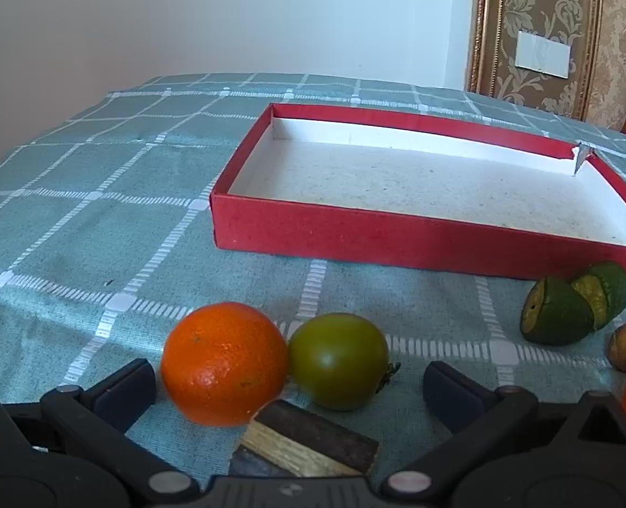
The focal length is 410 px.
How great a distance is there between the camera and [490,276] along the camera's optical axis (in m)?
0.212

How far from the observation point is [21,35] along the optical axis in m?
0.663

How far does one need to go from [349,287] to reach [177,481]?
0.497ft

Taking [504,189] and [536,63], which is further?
[536,63]

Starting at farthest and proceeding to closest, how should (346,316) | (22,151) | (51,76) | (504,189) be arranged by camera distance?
1. (51,76)
2. (22,151)
3. (504,189)
4. (346,316)

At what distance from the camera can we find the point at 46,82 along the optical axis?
2.439 feet

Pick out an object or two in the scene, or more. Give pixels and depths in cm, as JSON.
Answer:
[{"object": "teal checked cloth", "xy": [28, 226], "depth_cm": 23.5}, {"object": "round green fruit", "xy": [338, 361], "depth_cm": 12.9}, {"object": "round orange fruit", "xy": [225, 363], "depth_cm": 11.9}, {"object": "dark wooden block", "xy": [313, 440], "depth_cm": 10.0}]

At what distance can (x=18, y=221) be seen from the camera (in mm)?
243

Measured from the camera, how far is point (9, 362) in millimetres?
143

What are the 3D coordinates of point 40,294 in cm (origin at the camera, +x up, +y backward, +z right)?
(-2.1, -18.0, -14.3)

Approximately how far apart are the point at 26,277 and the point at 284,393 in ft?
0.535

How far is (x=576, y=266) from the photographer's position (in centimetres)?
19.7

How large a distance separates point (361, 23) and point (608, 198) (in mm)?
697

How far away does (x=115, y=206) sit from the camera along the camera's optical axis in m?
0.262

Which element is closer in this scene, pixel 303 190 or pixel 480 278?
pixel 480 278

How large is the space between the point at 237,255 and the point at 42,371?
118mm

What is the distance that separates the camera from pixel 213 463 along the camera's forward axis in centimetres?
12.0

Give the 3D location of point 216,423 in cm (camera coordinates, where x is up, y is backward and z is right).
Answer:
(-5.6, -12.5, -3.2)
